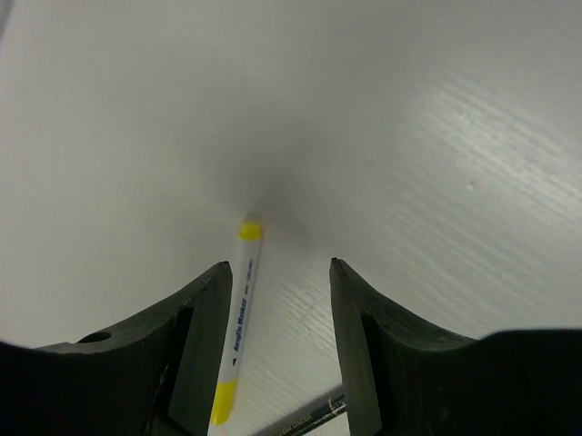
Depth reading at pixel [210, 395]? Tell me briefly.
110 mm from the camera.
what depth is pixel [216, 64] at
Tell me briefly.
About 185 mm from the camera.
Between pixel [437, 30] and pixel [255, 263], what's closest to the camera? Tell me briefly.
Pixel [437, 30].
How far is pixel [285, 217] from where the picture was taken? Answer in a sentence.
It's 192 mm away.
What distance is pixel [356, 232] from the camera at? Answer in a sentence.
It's 185 mm away.
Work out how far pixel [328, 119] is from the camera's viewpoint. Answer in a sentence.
Its depth is about 178 mm.
